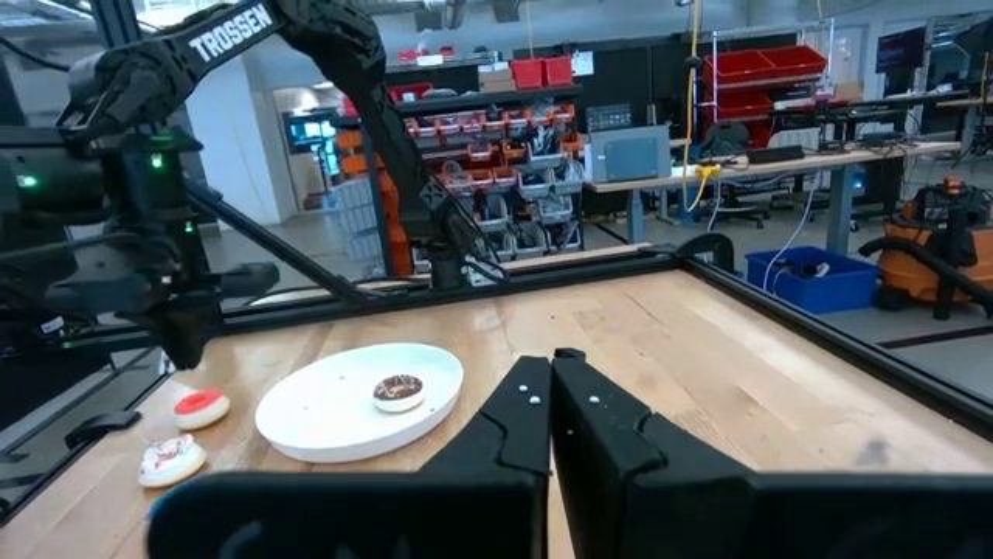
fingertip approach distance the white plate at x=321, y=421 = 291 millimetres
hand-cam up/down offset from the gripper's centerline to the white plate at x=321, y=421 = 228 millimetres down
the white plate at x=321, y=421 left or right of hand = left
